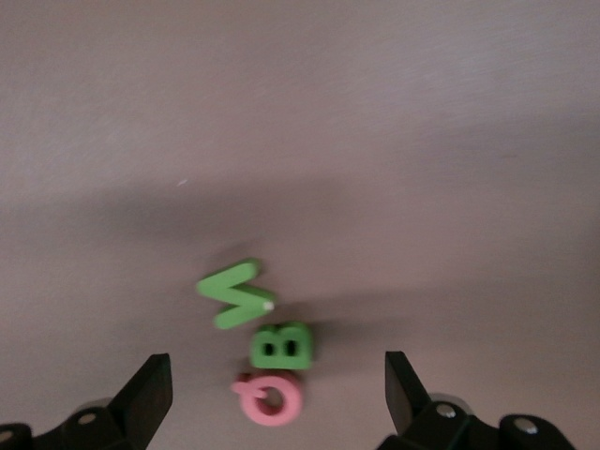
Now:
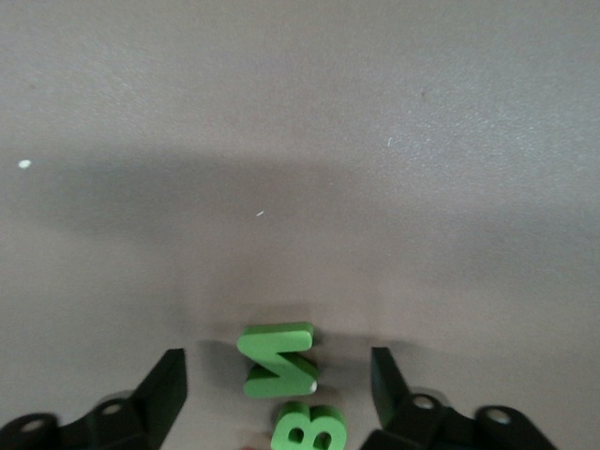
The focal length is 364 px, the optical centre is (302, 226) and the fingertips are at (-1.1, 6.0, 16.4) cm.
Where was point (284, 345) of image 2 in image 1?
[233, 279]
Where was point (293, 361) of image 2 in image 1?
[246, 290]
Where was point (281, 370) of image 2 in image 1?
[239, 300]
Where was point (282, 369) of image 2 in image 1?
[240, 299]
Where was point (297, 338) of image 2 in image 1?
[242, 271]
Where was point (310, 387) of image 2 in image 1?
[264, 306]
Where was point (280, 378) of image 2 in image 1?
[241, 307]
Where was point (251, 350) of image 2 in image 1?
[208, 290]
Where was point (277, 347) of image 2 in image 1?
[229, 282]
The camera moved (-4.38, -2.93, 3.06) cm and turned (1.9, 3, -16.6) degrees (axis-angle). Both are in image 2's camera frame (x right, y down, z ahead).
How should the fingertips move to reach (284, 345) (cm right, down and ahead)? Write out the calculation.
Same point in image 1: (233, 279)
Lens distortion: small
Without the rotation = (233, 279) rotated by (-1.9, -3, 16.6) degrees = (199, 267)
Parallax in x = 199 − 284 = -85 px
Pixels from centre = 199 − 302 = -103 px
Depth = (focal length × move right − pixels from centre × move ahead) ÷ parallax = (364 × (-4.38) − (-103) × 3.06) ÷ (-85) = (-1594.32 − (-315.18)) ÷ (-85) = -1279.14 ÷ (-85) = 15.0 cm
Right of the camera = (x − centre x) × depth ÷ focal length = (284 − 302) × 15.0 ÷ 364 = -0.7 cm
Down from the camera = (y − centre y) × depth ÷ focal length = (345 − 226) × 15.0 ÷ 364 = 4.9 cm
From the fingertips = (right, down, depth) − fingertips = (-0.7, 4.9, 15.0) − (-1.1, 6.0, 16.4) = (0.4, -1.1, -1.4) cm
Is that point where the fingertips would close? maybe
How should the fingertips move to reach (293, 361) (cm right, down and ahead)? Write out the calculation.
Same point in image 1: (246, 290)
Lens distortion: small
Without the rotation = (246, 290) rotated by (-1.9, -3, 16.6) degrees = (208, 281)
Parallax in x = 208 − 293 = -85 px
Pixels from centre = 208 − 302 = -94 px
Depth = (focal length × move right − pixels from centre × move ahead) ÷ parallax = (364 × (-4.38) − (-94) × 3.06) ÷ (-85) = (-1594.32 − (-287.64)) ÷ (-85) = -1306.68 ÷ (-85) = 15.4 cm
Right of the camera = (x − centre x) × depth ÷ focal length = (293 − 302) × 15.4 ÷ 364 = -0.4 cm
Down from the camera = (y − centre y) × depth ÷ focal length = (361 − 226) × 15.4 ÷ 364 = 5.7 cm
From the fingertips = (right, down, depth) − fingertips = (-0.4, 5.7, 15.4) − (-1.1, 6.0, 16.4) = (0.7, -0.3, -1.0) cm
Is that point where the fingertips would close? yes
